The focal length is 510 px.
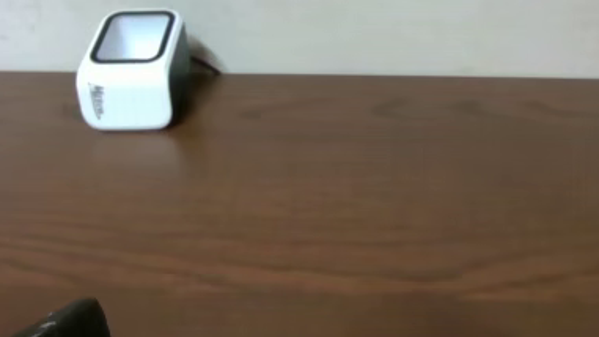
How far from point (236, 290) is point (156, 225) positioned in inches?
3.78

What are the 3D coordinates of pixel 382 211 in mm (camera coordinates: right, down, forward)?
(64, 33, 382)

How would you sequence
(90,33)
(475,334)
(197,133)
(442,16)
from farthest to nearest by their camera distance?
1. (90,33)
2. (442,16)
3. (197,133)
4. (475,334)

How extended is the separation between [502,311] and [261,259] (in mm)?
158

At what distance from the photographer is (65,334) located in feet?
0.284

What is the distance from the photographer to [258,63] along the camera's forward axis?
615 mm

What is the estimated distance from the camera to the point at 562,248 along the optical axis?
0.332 metres

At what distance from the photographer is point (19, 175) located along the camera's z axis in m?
0.465

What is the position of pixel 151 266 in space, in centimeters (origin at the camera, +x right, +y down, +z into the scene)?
(-9.7, 6.6, 35.7)

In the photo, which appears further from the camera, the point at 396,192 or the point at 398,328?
the point at 396,192

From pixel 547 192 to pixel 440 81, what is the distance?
0.731ft

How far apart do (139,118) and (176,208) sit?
0.456ft

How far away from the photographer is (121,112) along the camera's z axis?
1.658 feet

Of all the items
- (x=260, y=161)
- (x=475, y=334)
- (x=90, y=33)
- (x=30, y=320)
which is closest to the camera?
(x=475, y=334)

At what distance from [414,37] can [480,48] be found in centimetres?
7.6

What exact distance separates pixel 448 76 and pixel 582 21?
156mm

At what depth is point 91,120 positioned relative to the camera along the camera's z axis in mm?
512

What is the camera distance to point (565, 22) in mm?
526

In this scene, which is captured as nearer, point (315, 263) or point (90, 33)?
point (315, 263)

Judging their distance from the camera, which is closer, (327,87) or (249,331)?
(249,331)

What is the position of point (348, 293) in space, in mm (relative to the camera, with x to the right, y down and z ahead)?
(31, 78, 318)

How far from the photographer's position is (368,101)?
0.538 m

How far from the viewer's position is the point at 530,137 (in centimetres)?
45.2
